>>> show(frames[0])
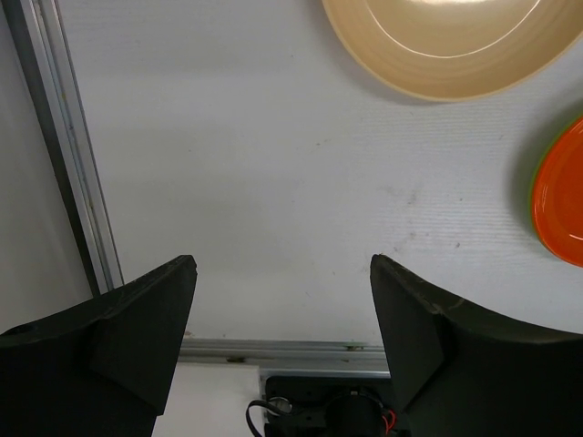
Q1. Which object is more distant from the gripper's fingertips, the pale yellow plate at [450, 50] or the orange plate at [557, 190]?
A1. The orange plate.

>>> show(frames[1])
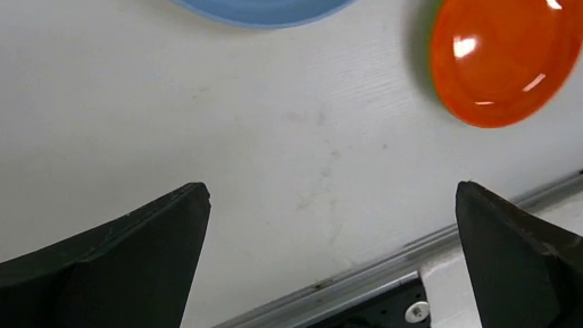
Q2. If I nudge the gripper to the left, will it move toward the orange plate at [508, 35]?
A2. Nope.

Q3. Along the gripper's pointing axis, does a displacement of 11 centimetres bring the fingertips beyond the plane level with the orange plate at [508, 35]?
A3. Nope.

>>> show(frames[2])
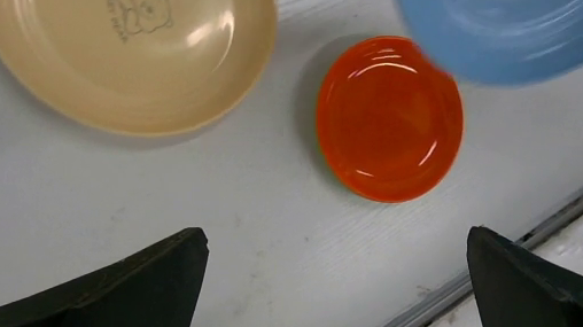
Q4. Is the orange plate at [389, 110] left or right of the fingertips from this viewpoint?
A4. Right.

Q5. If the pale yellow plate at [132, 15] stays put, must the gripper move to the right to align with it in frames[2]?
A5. Nope.

